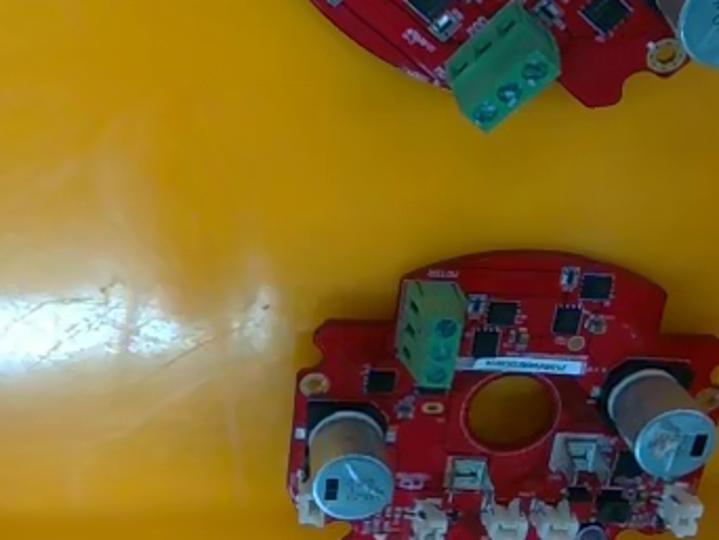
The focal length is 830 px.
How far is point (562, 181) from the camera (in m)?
0.155
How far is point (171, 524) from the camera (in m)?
0.204
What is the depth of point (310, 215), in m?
0.159
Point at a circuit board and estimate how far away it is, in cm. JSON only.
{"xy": [415, 482], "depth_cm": 17.9}
